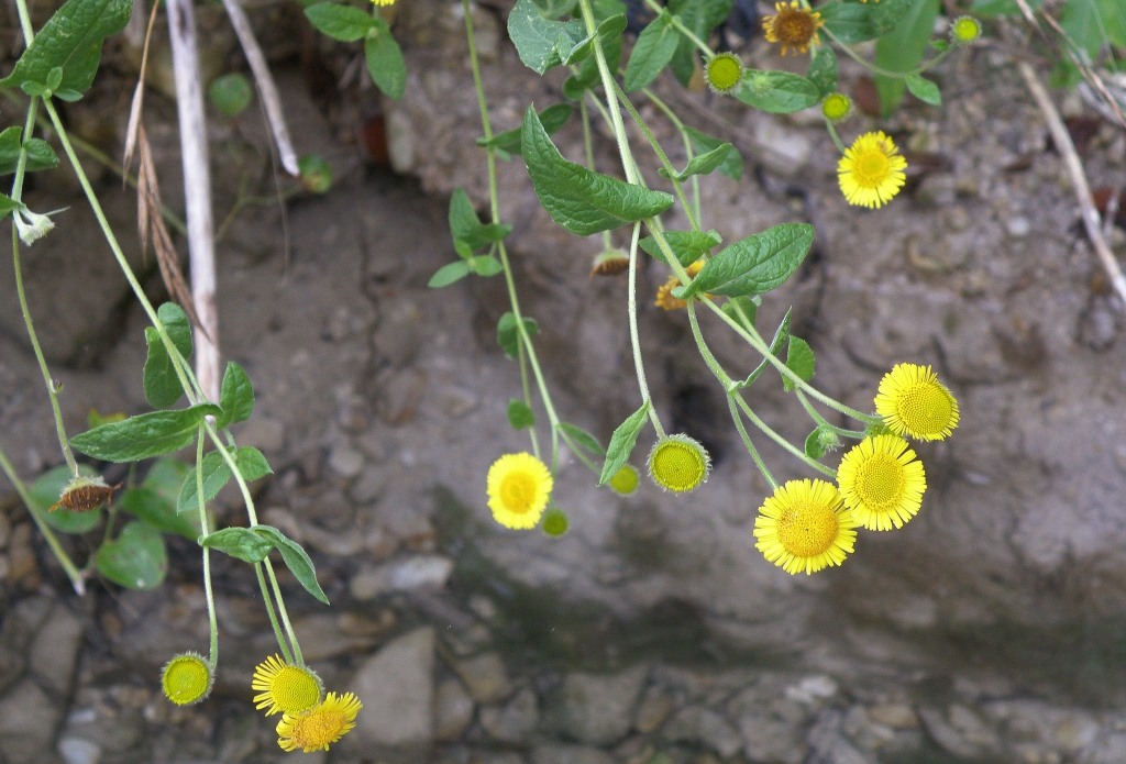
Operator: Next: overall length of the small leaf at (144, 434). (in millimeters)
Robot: 34
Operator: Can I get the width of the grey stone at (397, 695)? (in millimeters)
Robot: 28
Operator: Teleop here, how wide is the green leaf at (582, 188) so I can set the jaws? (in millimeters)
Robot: 13
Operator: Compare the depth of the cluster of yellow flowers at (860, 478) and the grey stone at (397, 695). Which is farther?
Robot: grey stone
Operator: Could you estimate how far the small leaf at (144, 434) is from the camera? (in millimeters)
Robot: 319
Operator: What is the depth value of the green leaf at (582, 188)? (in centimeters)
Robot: 29.0
